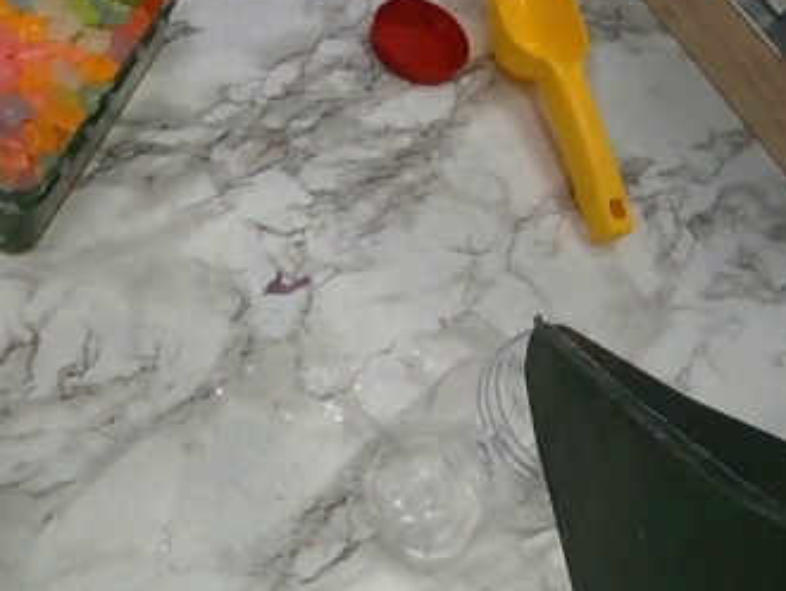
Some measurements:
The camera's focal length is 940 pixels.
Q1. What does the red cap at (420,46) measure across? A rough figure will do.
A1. That'd be about 6 centimeters.

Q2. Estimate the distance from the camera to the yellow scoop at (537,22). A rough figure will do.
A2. Depth: 58 centimeters.

